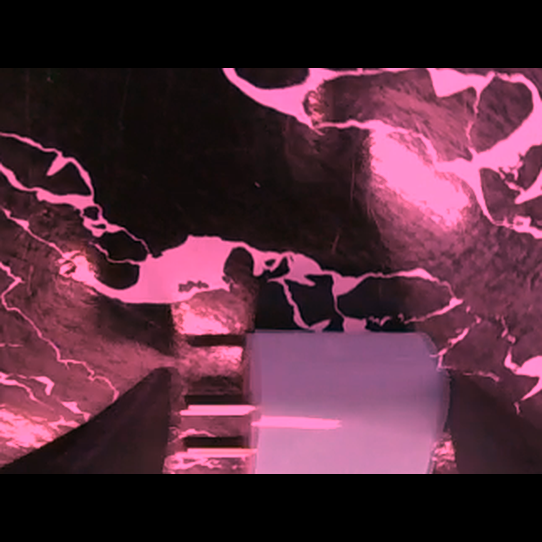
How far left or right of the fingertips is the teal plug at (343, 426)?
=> 0.008 meters to the right.
